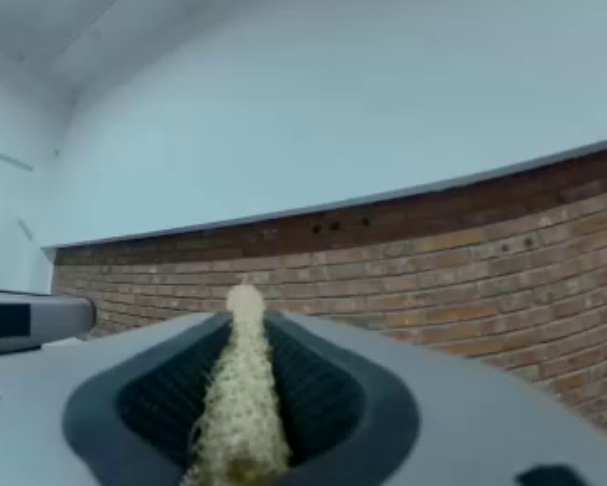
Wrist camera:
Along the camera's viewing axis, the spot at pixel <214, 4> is 1.3 m out.
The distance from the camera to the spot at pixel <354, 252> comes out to 1.0 m.
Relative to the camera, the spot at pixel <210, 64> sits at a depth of 1.2 m.
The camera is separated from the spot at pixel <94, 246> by 1.6 m.
